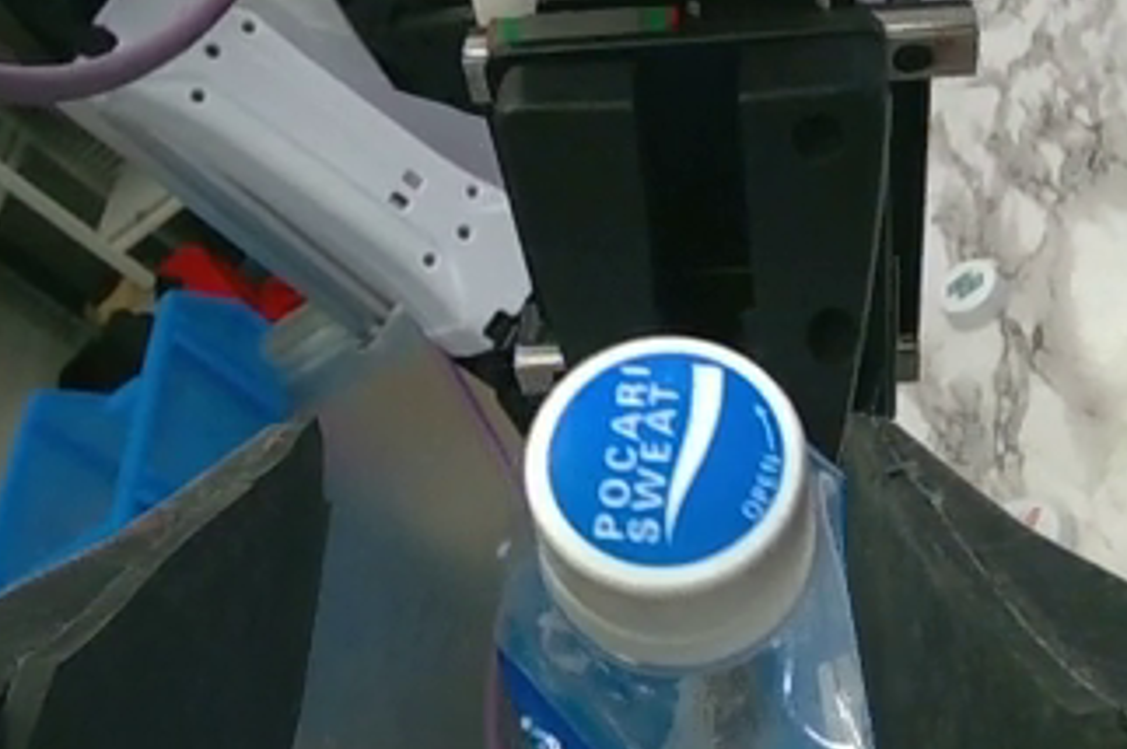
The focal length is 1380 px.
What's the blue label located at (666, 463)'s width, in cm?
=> I'd put it at 2.4cm.
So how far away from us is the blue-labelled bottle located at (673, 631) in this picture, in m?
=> 0.143m or so.
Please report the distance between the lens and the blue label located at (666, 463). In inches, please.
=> 5.5in, roughly.
